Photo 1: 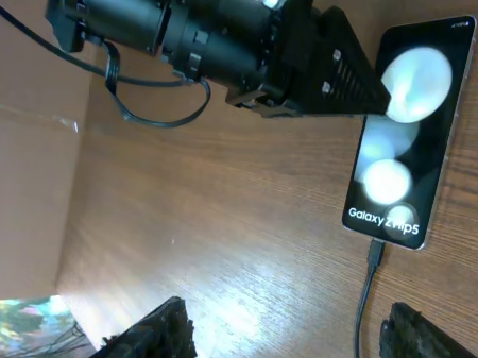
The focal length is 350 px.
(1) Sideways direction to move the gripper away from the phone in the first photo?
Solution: left
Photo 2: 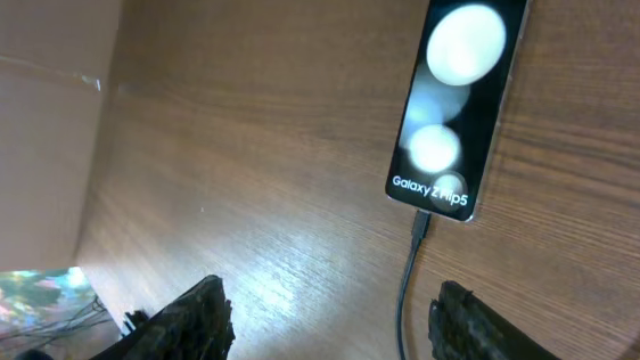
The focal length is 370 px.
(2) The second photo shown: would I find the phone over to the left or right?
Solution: right
